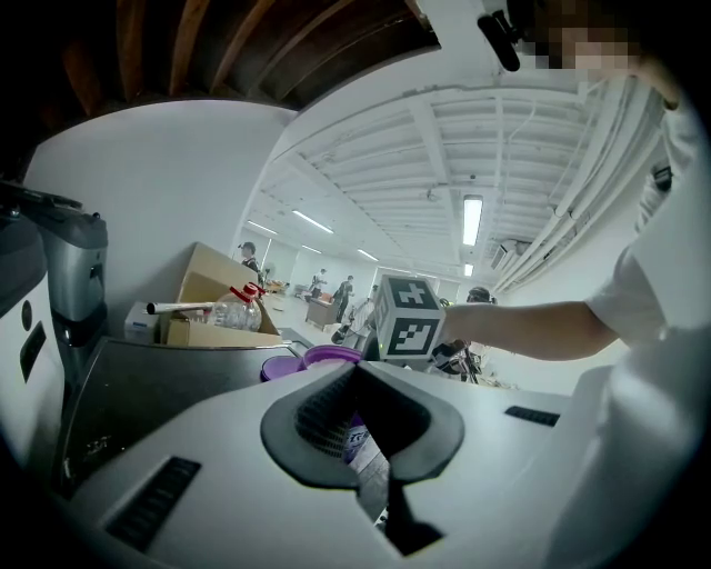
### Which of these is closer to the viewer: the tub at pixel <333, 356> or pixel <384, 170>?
the tub at pixel <333, 356>

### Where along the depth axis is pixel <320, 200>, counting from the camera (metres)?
roughly 3.08 m

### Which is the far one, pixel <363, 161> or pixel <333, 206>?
pixel <333, 206>

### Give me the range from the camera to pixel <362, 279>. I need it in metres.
roughly 4.37 m

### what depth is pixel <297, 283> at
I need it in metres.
roughly 4.64 m

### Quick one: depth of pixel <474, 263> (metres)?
roughly 3.31 m

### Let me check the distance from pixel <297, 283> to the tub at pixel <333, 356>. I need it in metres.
roughly 4.59 m

